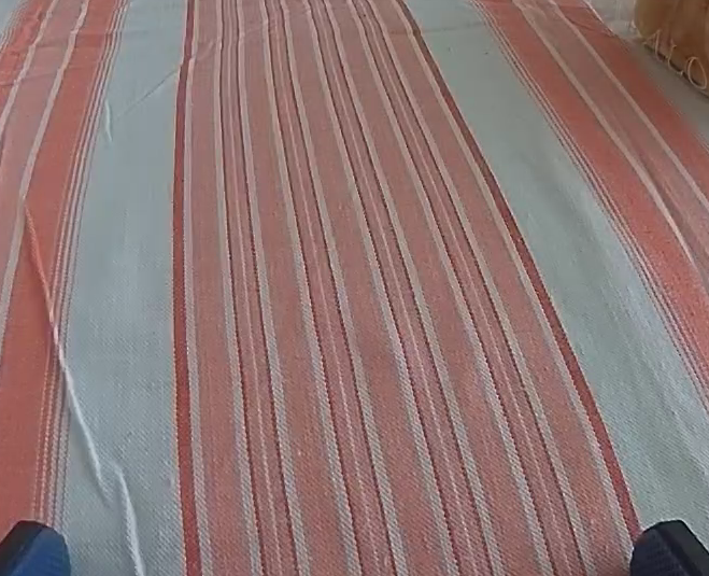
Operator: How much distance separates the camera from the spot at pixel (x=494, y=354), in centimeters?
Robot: 13.6 cm
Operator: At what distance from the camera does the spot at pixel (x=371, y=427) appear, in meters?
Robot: 0.126 m
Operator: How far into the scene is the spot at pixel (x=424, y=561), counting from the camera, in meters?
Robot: 0.108 m
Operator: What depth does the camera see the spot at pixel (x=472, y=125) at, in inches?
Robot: 7.4 in
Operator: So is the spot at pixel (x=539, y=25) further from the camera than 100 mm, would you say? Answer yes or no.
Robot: yes
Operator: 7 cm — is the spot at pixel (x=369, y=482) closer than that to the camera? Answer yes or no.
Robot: no
